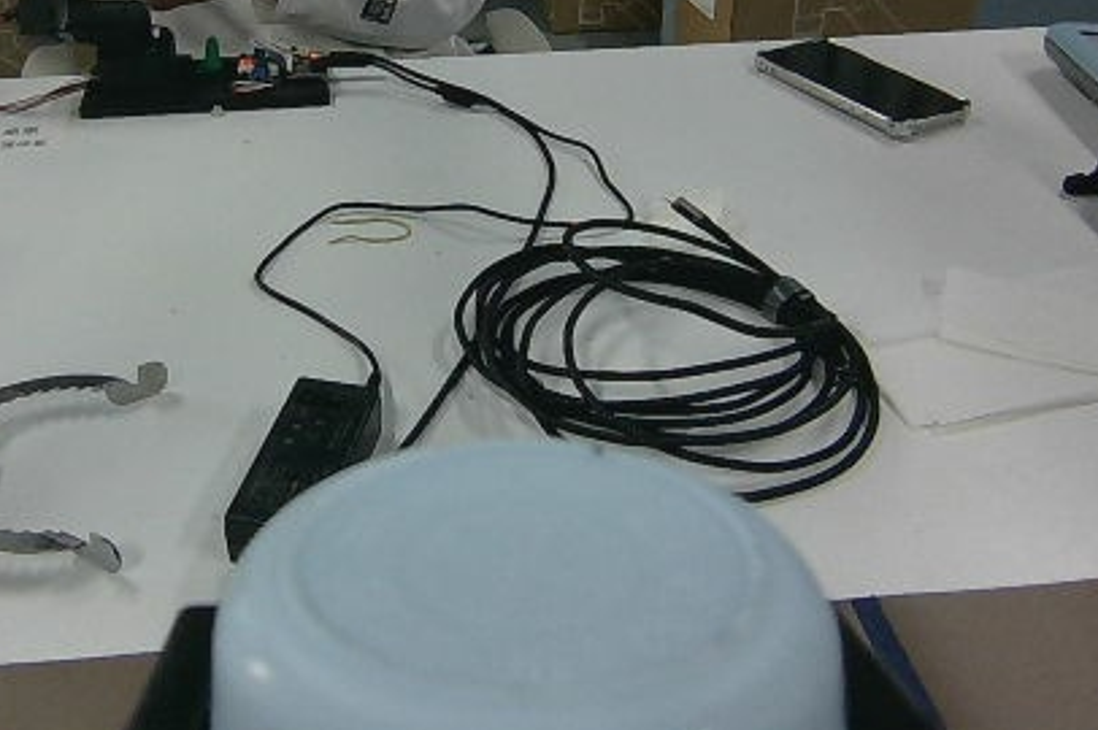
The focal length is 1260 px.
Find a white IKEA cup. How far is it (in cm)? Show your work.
Pixel: (493, 647)
Opposite edges: (215, 648), (839, 648)
Apparent size = 839 − 215 = 624 px
Actual size ≈ 5.5 cm
Depth = focal length × actual size ÷ apparent size = 1260 × 5.5 ÷ 624 = 11.1 cm
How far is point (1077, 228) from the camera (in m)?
0.810
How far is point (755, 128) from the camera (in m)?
0.946
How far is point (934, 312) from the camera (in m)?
0.733
